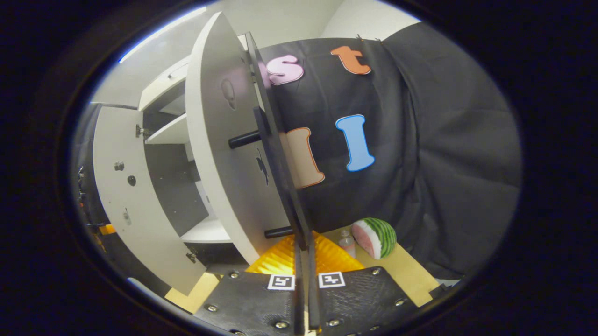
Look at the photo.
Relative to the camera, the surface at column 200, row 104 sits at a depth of 6.5 centimetres.
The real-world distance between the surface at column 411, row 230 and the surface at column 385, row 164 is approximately 64.6 centimetres.
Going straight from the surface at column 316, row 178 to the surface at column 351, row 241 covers 32.1 centimetres.
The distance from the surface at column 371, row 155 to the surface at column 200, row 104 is 61.7 centimetres.
